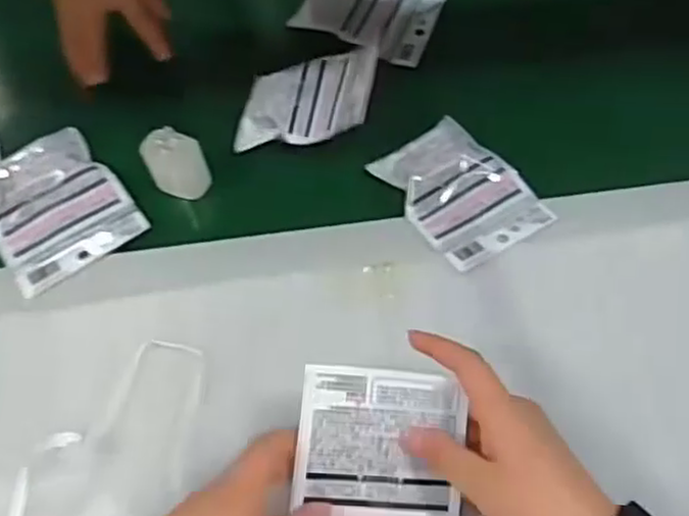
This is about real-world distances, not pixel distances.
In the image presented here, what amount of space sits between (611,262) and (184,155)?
33.8 cm

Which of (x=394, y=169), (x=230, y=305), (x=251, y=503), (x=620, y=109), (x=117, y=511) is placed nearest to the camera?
(x=251, y=503)

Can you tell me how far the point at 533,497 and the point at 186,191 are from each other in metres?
0.356

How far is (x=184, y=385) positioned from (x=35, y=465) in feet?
0.317

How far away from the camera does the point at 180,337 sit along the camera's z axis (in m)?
0.519

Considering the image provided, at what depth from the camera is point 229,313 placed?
1.717 feet

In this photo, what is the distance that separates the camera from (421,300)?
20.96 inches

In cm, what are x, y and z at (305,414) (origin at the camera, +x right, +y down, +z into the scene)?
(-2.1, 9.0, 43.3)

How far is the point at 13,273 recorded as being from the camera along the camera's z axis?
1.885 feet

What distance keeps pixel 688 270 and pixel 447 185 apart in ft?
0.627

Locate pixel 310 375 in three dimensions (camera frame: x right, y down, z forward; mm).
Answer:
(-18, 68, 436)

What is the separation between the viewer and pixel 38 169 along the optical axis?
599 mm

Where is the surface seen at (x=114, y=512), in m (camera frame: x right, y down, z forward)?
(-0.137, 0.154, 0.471)

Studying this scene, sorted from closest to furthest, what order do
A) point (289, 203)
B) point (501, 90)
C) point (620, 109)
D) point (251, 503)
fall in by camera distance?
1. point (251, 503)
2. point (289, 203)
3. point (620, 109)
4. point (501, 90)

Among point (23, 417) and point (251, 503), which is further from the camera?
point (23, 417)

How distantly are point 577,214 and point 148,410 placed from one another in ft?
1.106

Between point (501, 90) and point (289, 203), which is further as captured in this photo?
point (501, 90)

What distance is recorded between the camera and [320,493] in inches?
16.93

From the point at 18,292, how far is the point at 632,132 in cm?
57.2

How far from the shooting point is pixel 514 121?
806 mm

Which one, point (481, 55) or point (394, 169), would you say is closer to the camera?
point (394, 169)

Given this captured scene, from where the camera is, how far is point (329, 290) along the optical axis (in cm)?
53.3

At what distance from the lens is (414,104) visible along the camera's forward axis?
33.85 inches
